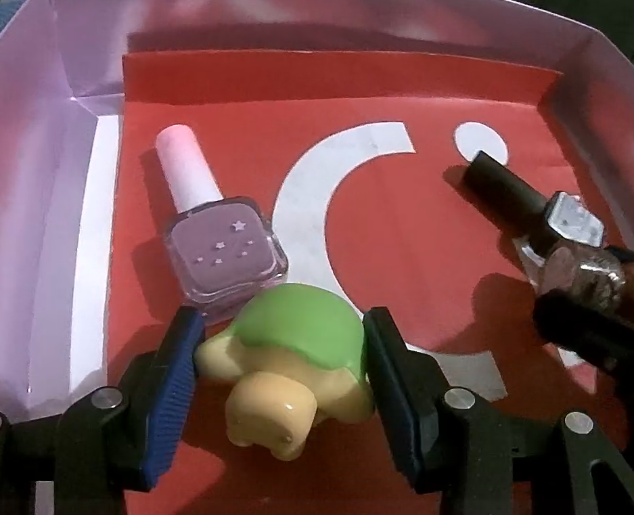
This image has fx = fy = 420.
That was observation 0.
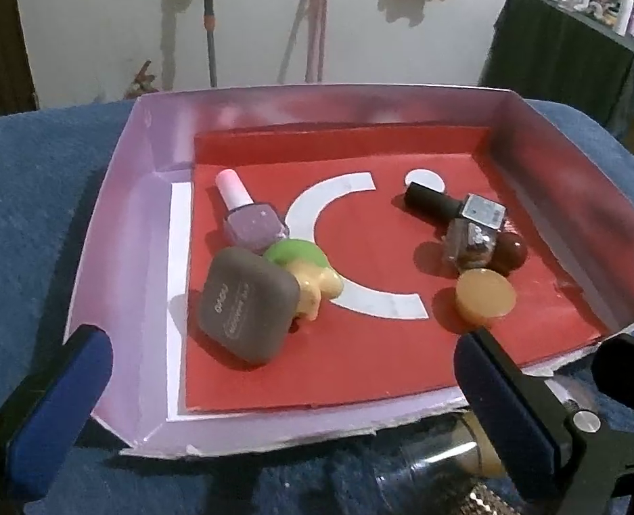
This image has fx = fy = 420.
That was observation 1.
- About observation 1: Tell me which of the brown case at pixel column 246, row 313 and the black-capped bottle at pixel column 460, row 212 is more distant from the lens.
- The black-capped bottle.
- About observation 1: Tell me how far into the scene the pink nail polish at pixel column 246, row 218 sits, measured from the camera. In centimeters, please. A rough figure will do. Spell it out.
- Twenty-five centimetres.
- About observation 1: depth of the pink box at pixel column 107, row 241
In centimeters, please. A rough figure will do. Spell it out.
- Nineteen centimetres.
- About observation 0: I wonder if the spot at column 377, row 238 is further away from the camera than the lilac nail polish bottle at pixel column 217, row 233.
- Yep.
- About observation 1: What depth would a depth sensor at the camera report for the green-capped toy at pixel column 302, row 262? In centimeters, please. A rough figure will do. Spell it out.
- Twenty-one centimetres.
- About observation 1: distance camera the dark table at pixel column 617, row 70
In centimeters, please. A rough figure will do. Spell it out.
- Ninety-one centimetres.
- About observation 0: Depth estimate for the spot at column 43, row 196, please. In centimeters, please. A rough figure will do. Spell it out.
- Fourteen centimetres.
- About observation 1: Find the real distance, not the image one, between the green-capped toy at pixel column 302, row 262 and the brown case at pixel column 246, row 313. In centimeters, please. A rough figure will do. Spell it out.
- Four centimetres.
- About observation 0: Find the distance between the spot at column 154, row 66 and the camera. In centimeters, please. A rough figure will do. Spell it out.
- Sixteen centimetres.
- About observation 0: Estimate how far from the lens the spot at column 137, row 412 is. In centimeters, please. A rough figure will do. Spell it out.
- Seven centimetres.
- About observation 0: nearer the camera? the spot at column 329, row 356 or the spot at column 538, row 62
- The spot at column 329, row 356.
